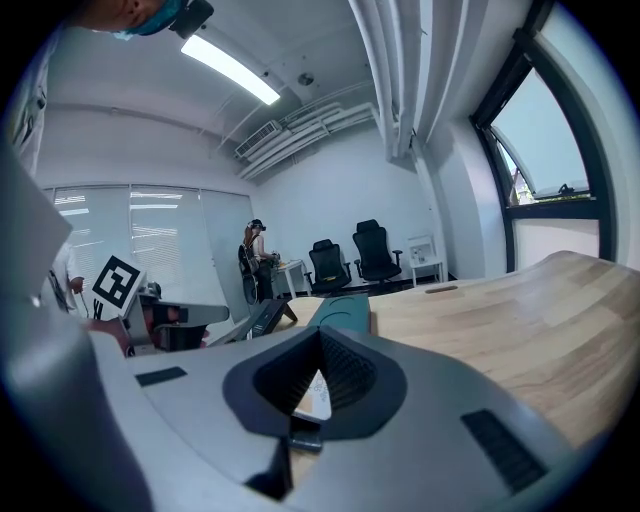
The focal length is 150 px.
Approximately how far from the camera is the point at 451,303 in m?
0.349

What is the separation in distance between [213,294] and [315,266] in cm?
171.4

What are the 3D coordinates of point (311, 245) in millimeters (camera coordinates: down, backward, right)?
(-142, -2811, -165)

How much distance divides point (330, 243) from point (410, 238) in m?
1.259

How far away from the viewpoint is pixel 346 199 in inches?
95.62

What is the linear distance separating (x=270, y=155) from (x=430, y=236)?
298.4cm

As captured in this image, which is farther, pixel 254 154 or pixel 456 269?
pixel 254 154

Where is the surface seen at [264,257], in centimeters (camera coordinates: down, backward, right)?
(6.8, -226.0, -86.4)

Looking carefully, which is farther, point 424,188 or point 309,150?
point 309,150

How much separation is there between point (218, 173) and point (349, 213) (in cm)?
261.8

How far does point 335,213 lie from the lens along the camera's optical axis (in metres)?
2.538

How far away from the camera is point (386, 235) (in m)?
2.250

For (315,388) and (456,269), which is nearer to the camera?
(315,388)

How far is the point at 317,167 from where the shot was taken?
8.377ft

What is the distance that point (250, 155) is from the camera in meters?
2.374

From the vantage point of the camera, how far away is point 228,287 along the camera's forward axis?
231.6 centimetres

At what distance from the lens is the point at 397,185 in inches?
81.62

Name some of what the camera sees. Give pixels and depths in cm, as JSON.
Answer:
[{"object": "package", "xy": [316, 393], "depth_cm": 21.6}]
